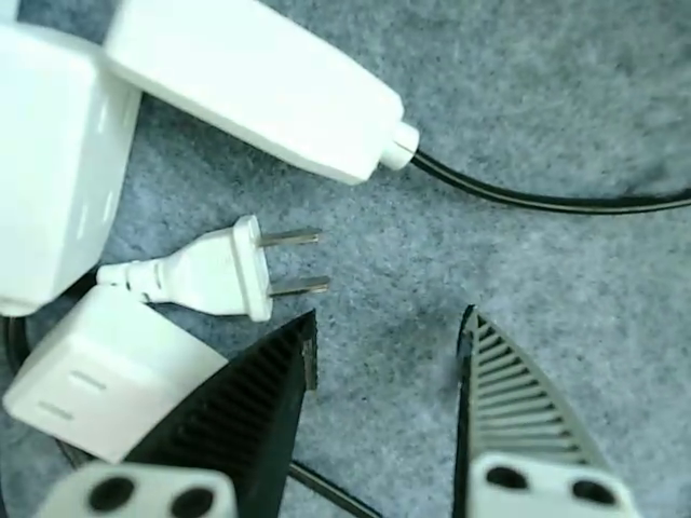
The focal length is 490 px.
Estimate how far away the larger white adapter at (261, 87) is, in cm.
9.2
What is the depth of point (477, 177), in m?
0.13
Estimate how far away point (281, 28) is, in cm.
9.0
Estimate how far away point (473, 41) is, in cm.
12.2
